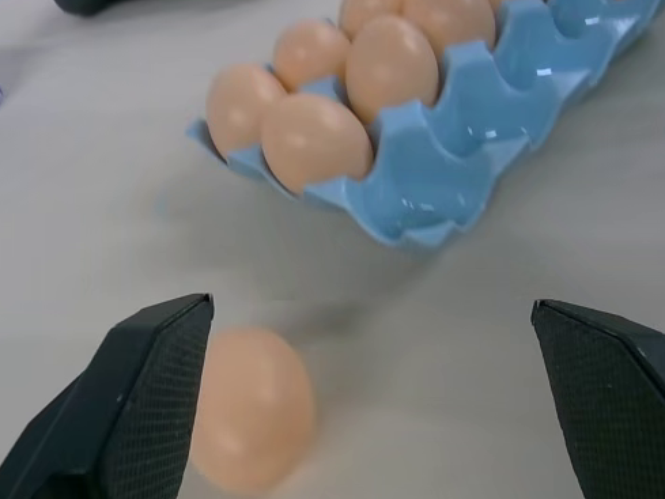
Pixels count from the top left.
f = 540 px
1. Which has the larger depth value, the surface at (113, 378) or the surface at (491, 45)?
The surface at (491, 45).
2. how much deeper in the frame is the surface at (295, 41) than the surface at (376, 201)
I need it in cm.
3.4 cm.
3. Depth to the surface at (441, 191), please. I need it in cm.
19.9 cm.
4. Can you tell how far the surface at (596, 72) is from the camera, in cm?
22.1 cm.
5. How far into the scene is the surface at (585, 48), counting from the camera, in cm?
23.3 cm.
6. Based on this photo, what's the distance between the surface at (113, 378) and the surface at (596, 72), in cm?
22.3 cm.
